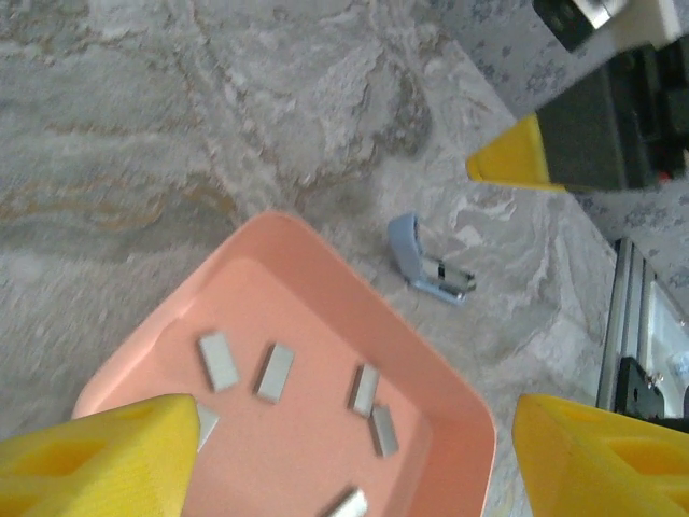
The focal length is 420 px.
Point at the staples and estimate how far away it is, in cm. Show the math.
Pixel: (275, 371)
Edges: (265, 399), (285, 347)
Apparent size = √((285 − 265)² + (399 − 347)²) = 56 px
Physical size ≈ 2.7 cm
Distance = focal length × physical size / apparent size = 420 × 2.7 / 56 = 20.2 cm
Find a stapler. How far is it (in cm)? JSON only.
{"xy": [432, 263], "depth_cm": 30.0}
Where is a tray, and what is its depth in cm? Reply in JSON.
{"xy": [311, 285], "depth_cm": 23.1}
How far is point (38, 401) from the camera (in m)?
0.161
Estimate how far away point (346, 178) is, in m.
0.302
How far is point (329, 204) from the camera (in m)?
0.284
